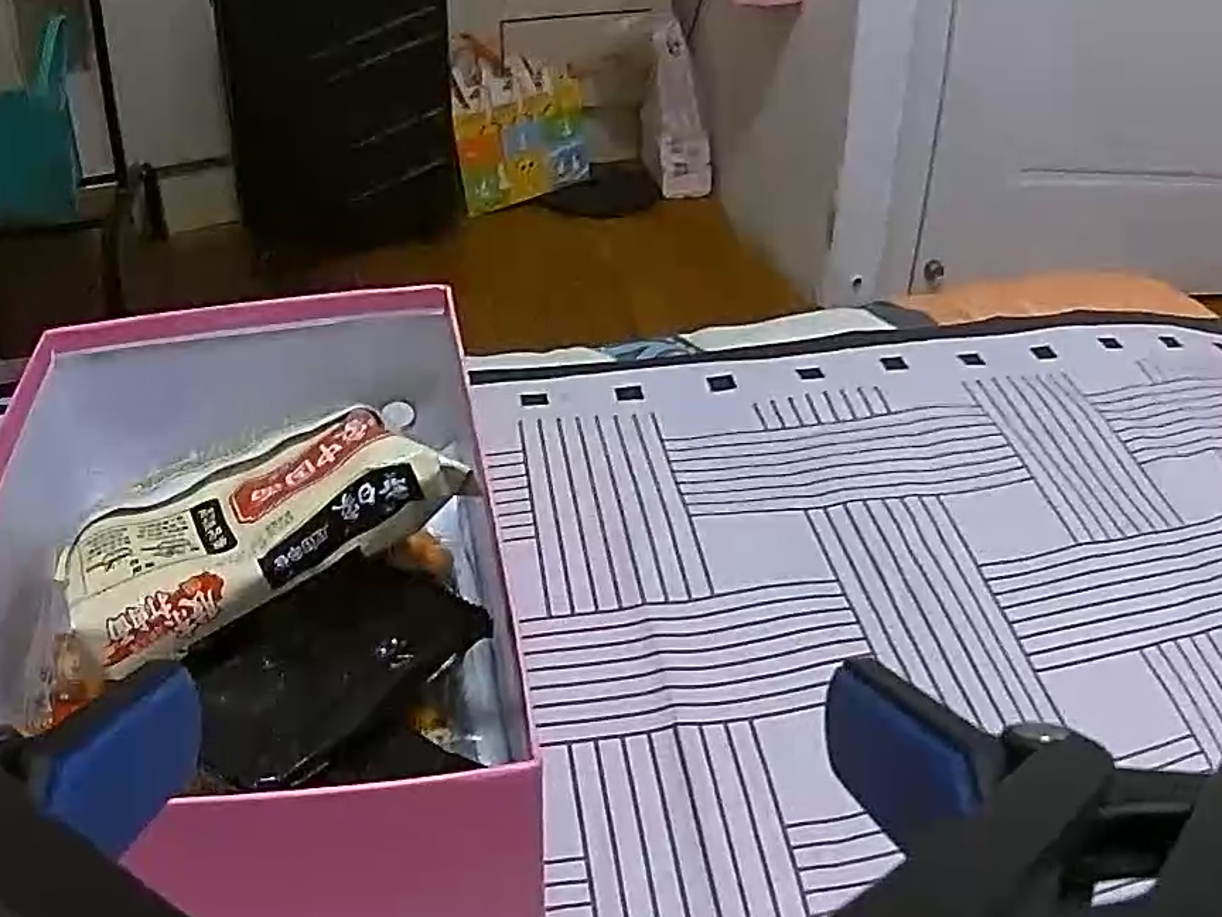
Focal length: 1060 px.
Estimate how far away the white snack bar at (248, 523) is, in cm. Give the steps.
Real size ≈ 13.8 cm
Endpoints: (69, 617), (409, 440)
Apparent size = sqrt((409 - 69)^2 + (617 - 440)^2) = 383 px
Depth = focal length * real size / apparent size = 1060 * 13.8 / 383 = 38.2 cm
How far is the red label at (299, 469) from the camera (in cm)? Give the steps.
Real size ≈ 6.4 cm
Endpoints: (234, 513), (378, 417)
Apparent size = sqrt((378 - 234)^2 + (513 - 417)^2) = 173 px
Depth = focal length * real size / apparent size = 1060 * 6.4 / 173 = 39.2 cm
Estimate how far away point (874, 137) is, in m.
1.38
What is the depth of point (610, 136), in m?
1.94
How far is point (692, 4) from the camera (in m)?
1.79
